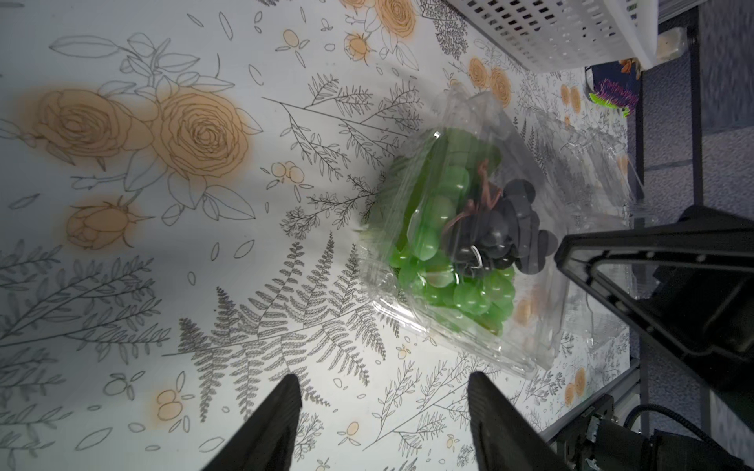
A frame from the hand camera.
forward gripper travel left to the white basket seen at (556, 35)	9.2 in
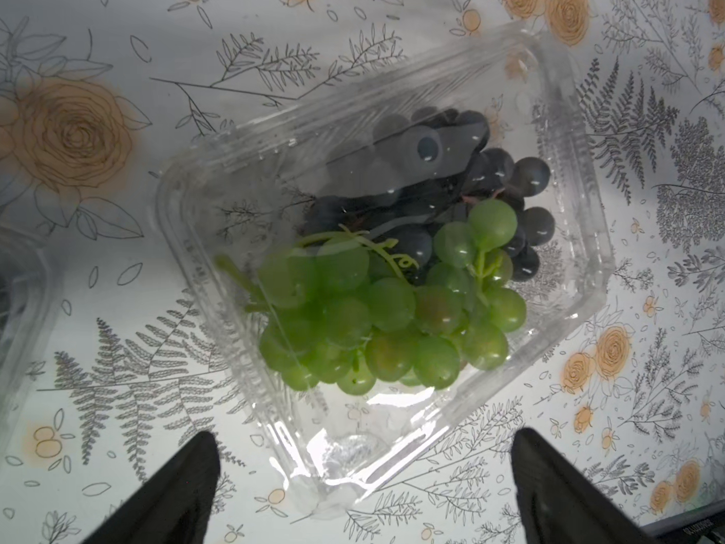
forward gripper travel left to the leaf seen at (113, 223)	3.0 in
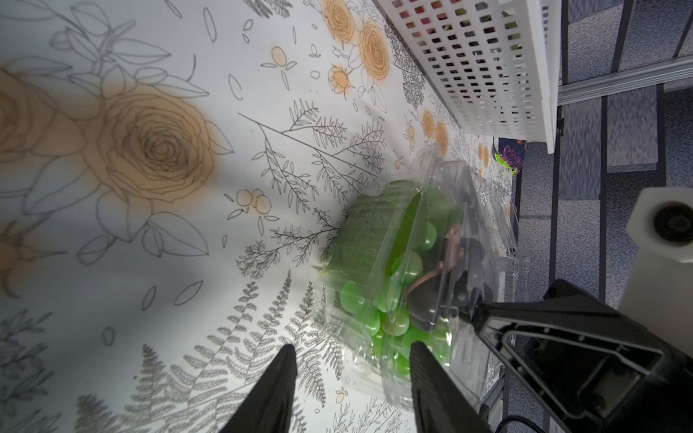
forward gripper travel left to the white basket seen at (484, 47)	6.4 in
